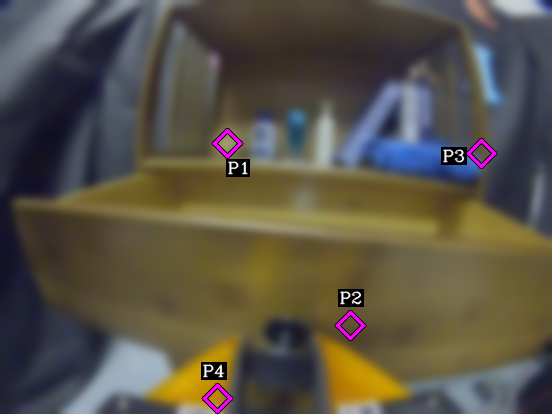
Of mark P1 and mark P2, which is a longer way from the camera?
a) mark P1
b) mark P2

a) mark P1

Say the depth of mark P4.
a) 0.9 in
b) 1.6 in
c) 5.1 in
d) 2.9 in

d) 2.9 in

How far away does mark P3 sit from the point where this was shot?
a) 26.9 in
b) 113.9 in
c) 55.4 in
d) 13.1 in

d) 13.1 in

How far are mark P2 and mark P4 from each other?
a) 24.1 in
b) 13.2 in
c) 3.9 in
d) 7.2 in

c) 3.9 in

